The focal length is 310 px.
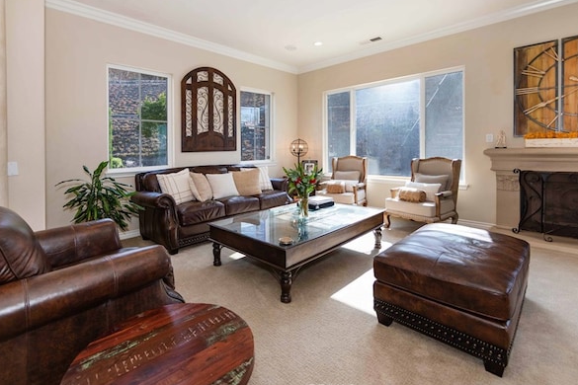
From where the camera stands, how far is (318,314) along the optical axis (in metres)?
2.32

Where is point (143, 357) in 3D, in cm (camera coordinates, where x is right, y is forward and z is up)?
(-52, 113, -59)

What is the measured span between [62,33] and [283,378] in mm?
4459

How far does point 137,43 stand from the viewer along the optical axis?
4.36 metres

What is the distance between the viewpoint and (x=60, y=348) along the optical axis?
4.28 feet

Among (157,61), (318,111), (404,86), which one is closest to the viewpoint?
(157,61)

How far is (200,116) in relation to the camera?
16.7ft

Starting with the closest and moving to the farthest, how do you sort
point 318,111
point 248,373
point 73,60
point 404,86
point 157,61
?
point 248,373 < point 73,60 < point 157,61 < point 404,86 < point 318,111

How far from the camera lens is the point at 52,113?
370cm

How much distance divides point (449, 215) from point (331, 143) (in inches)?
114

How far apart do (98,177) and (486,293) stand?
3.74 meters

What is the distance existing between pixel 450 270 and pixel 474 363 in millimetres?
517

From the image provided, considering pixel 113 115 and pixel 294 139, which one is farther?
pixel 294 139

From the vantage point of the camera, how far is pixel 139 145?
4553 mm

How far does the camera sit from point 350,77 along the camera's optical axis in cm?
600

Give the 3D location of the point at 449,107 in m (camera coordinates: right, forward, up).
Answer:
(2.50, 4.92, 1.34)

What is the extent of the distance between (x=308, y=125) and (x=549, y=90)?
13.2 feet

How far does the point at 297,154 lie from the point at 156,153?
3.06 metres

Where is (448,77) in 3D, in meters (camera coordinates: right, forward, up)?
(2.48, 4.90, 1.80)

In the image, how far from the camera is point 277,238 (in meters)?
2.70

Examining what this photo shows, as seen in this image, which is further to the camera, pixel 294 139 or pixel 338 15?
pixel 294 139

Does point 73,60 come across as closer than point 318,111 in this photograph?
Yes

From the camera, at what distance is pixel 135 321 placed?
53.6 inches
